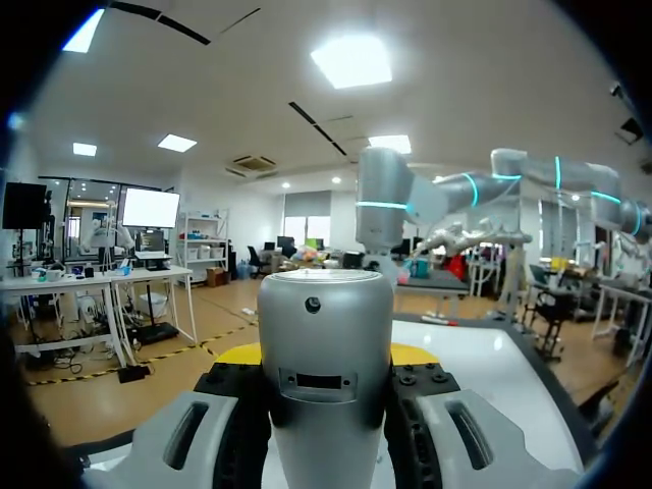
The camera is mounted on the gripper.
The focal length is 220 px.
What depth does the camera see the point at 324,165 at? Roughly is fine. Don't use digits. four hundred nineteen centimetres
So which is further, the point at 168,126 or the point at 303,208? the point at 303,208
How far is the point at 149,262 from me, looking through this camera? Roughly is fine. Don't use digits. one hundred forty-six centimetres
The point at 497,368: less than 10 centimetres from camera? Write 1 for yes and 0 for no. 0
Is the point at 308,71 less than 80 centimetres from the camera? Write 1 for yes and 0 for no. 0
